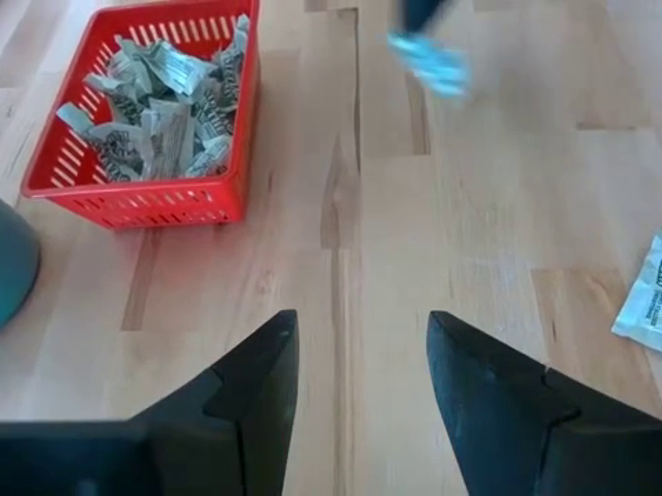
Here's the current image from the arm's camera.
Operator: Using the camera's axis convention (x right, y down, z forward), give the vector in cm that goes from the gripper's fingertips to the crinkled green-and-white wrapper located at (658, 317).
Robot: (14.6, 1.1, 9.6)
